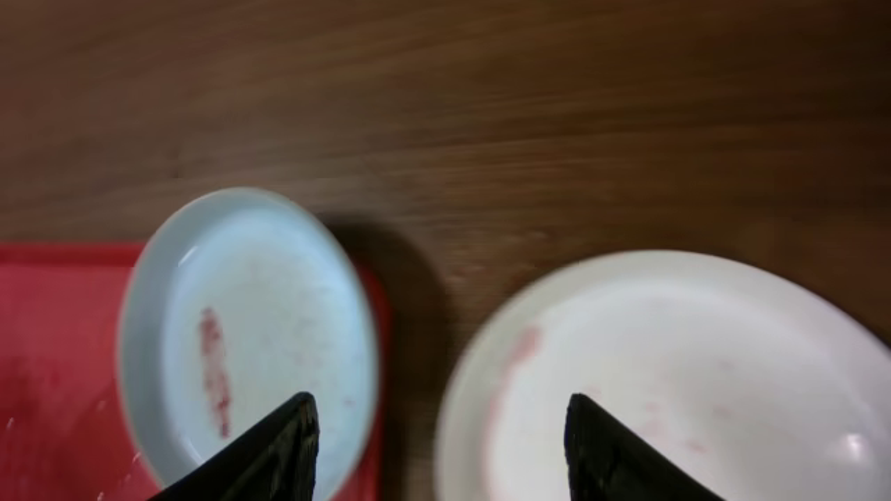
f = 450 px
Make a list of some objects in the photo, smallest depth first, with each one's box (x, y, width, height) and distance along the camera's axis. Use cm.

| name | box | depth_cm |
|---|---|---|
| white plate | [436, 250, 455, 251] | 18.6 |
| white plate | [118, 188, 259, 312] | 27.1 |
| red tray | [0, 245, 390, 256] | 31.5 |

